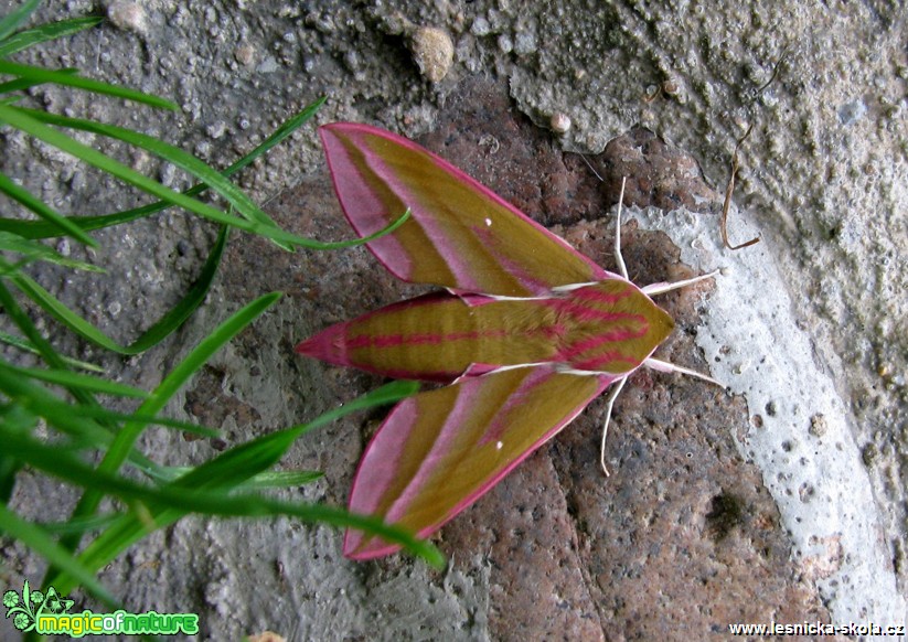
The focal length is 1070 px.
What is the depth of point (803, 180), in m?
0.11
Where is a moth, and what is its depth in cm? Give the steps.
Location: (471, 331)
Endpoints: (441, 159), (494, 483)
Size in pixels = sqrt((494 - 441)^2 + (483 - 159)^2) = 328 px
Physical size ≈ 3.1 cm
Distance = focal length * physical size / size in pixels = 1070 * 3.1 / 328 = 10.1 cm
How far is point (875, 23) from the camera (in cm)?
10.9
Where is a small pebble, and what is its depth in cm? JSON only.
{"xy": [433, 52], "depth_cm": 10.3}
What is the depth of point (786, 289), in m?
0.11
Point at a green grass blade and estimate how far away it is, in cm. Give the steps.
Location: (168, 156)
Endpoints: (22, 109), (289, 246)
Size in pixels = sqrt((289 - 22)^2 + (246 - 109)^2) = 300 px
Physical size ≈ 2.4 cm
Distance = focal length * physical size / size in pixels = 1070 * 2.4 / 300 = 8.6 cm
